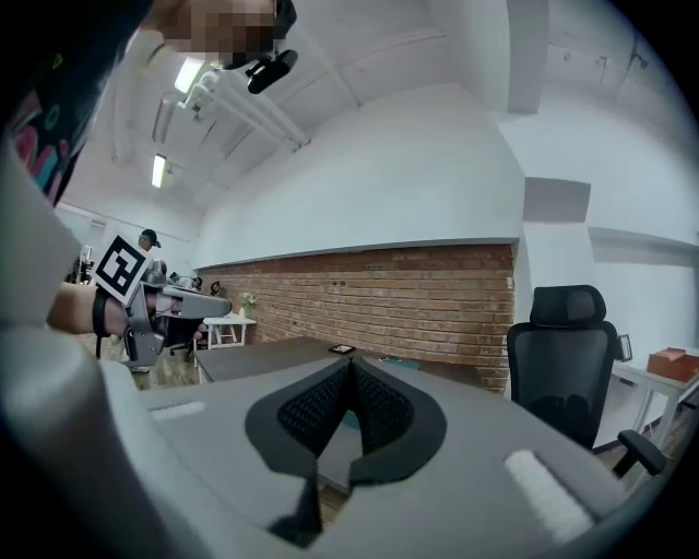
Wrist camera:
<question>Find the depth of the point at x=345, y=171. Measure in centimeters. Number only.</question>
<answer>116</answer>
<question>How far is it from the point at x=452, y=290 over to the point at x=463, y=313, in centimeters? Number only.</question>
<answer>14</answer>
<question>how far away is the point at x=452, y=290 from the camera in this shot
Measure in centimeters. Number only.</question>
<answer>82</answer>
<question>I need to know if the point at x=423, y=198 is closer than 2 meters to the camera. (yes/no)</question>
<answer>Yes</answer>
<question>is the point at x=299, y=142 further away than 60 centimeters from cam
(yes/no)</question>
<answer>Yes</answer>
